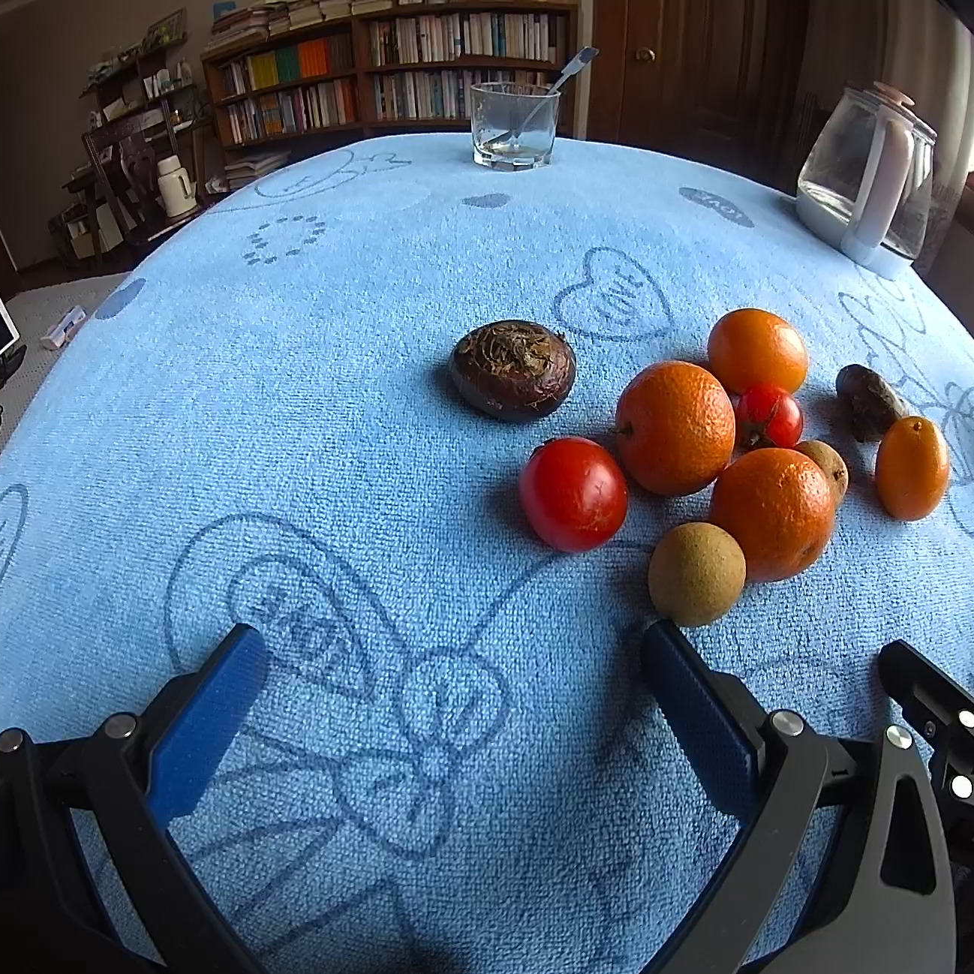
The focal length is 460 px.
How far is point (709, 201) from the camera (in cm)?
29.6
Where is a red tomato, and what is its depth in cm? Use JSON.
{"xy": [572, 485], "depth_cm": 11.1}
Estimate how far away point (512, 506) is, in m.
0.133
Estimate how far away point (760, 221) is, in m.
0.281
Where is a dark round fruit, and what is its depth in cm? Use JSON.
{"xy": [515, 371], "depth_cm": 14.1}
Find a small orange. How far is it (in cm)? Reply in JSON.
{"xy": [673, 411], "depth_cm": 11.2}
